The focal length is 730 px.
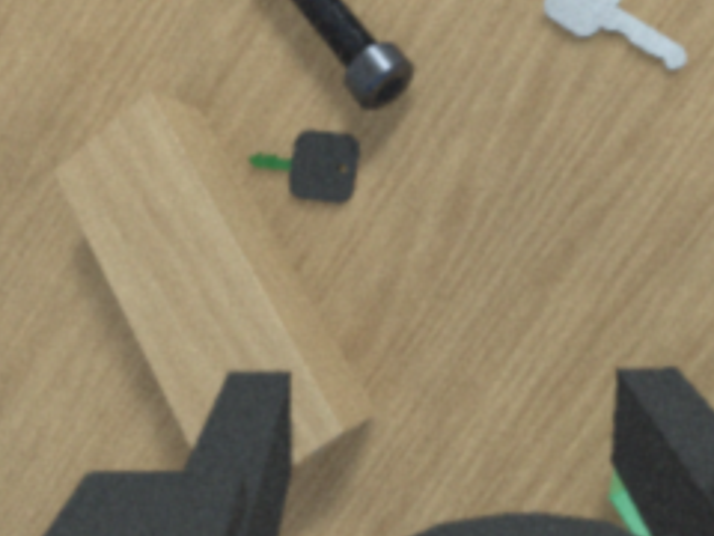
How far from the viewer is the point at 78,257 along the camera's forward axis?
321 mm

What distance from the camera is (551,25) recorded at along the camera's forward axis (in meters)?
0.245

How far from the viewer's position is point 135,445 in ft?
1.011

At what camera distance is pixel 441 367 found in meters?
0.260

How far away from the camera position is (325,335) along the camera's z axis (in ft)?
0.892

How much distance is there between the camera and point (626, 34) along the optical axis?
23.3 centimetres

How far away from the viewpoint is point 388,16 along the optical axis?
0.269 m

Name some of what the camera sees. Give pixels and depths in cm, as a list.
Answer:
- key (316, 165): 27.6 cm
- bolt (334, 22): 25.7 cm
- block (203, 272): 26.0 cm

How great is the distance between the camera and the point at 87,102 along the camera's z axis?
321 millimetres
